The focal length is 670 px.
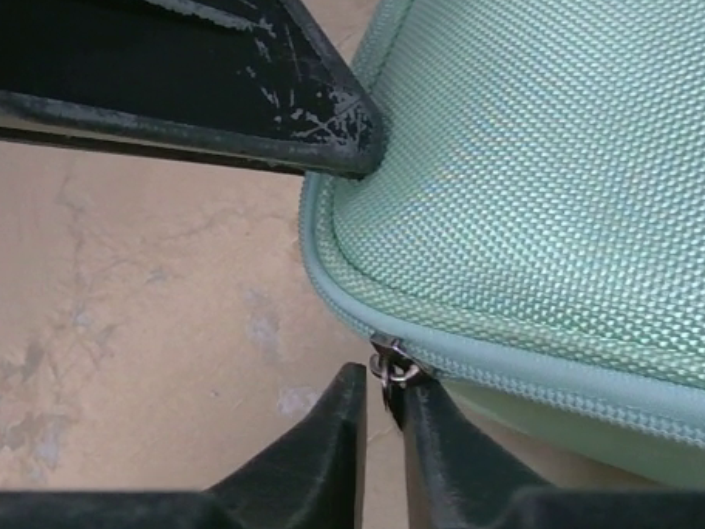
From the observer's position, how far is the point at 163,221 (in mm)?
325

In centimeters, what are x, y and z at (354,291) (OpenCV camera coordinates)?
(0.1, 0.6, 13.5)

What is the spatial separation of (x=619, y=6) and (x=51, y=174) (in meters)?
0.34

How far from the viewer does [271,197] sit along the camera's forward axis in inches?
11.59

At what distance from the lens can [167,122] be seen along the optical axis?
12.5cm

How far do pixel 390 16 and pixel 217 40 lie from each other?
5.4 cm

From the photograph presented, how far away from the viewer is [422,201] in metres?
0.14

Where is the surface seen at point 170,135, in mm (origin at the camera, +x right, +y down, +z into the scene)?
(-33, -23, 125)

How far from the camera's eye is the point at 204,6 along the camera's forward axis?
0.13 meters

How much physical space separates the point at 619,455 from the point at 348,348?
0.10 m

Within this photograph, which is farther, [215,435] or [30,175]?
[30,175]

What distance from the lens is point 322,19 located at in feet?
1.07

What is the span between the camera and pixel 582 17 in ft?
0.43

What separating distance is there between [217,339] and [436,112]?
0.540 ft

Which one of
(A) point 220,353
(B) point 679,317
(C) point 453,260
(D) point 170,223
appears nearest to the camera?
(B) point 679,317

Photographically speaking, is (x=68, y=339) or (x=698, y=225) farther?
(x=68, y=339)

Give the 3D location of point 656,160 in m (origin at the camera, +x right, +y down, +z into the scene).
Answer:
(0.051, -0.018, 0.112)

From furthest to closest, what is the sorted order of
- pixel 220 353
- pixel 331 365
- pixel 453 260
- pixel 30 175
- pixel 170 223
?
pixel 30 175 > pixel 170 223 > pixel 220 353 > pixel 331 365 > pixel 453 260

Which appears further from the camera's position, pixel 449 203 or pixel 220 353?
pixel 220 353

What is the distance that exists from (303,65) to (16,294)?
289 millimetres

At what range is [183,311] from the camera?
29.4 cm

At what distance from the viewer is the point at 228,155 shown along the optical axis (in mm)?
142

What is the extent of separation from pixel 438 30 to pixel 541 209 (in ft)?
0.19
